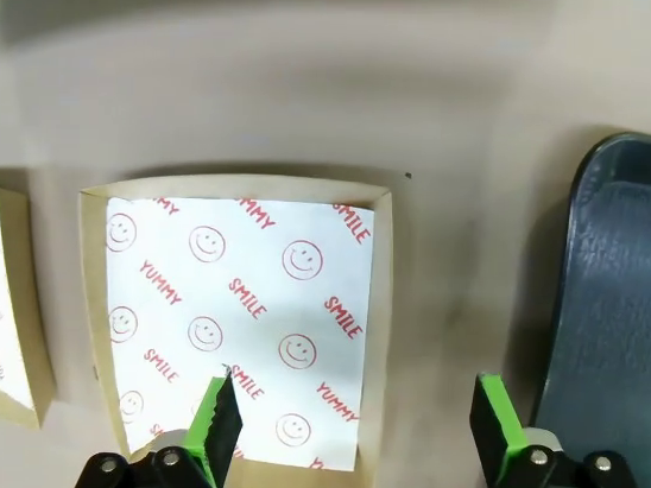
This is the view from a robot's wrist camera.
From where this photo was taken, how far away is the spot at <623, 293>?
0.167 m.
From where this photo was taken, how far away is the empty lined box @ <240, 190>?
0.179 m.
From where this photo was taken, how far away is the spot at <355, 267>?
0.184 m.
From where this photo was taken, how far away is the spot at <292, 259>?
0.186 m.
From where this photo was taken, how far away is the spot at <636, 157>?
0.142 m.
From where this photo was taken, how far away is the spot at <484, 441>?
0.109 m.
